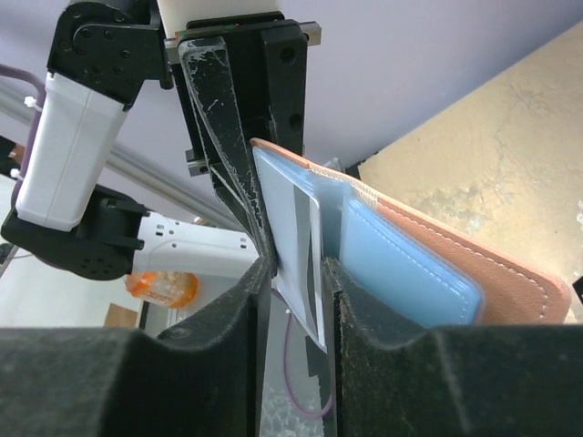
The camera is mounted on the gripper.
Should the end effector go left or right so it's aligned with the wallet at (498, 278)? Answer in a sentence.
Compared with the jaws, the wallet at (498, 278) is off to the right.

